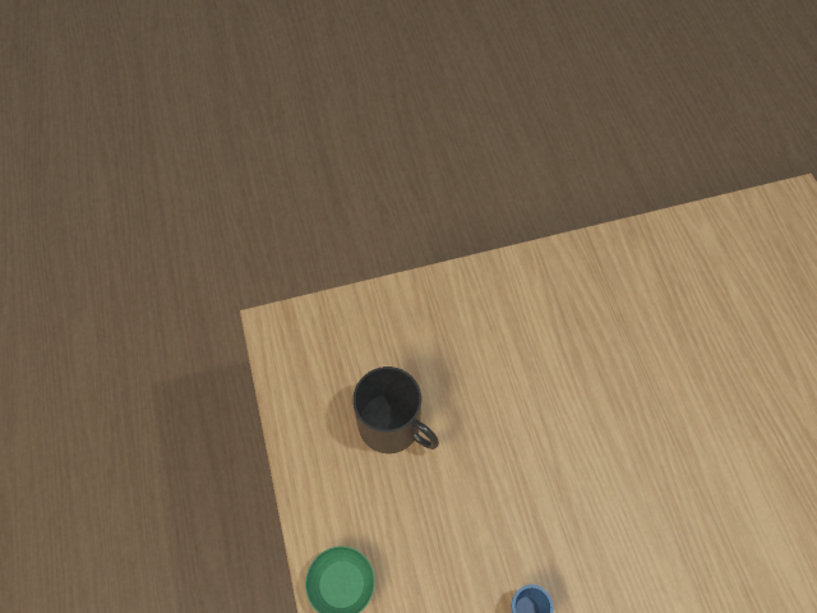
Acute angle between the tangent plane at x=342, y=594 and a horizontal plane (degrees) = 0°
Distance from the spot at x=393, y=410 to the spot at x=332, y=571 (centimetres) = 22.2 centimeters
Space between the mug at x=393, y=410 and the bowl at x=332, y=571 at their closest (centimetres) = 13.0 centimeters
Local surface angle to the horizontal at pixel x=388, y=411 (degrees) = 0°
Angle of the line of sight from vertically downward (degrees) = 26°
